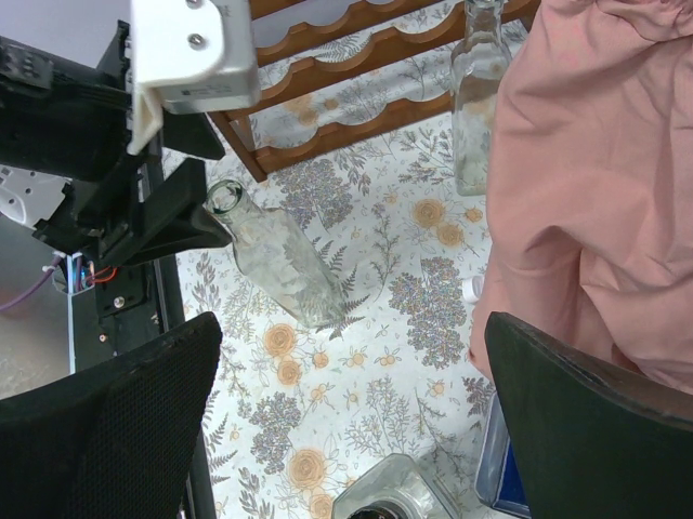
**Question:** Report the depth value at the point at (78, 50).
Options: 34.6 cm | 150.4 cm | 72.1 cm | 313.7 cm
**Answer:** 72.1 cm

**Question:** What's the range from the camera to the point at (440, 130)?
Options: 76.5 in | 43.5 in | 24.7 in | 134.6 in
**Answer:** 24.7 in

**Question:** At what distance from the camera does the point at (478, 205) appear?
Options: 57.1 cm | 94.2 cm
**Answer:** 57.1 cm

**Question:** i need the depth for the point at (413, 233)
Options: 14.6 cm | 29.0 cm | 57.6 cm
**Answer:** 57.6 cm

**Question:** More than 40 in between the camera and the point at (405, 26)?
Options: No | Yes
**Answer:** No

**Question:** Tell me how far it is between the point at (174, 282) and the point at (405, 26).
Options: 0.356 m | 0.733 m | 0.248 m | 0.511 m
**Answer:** 0.511 m

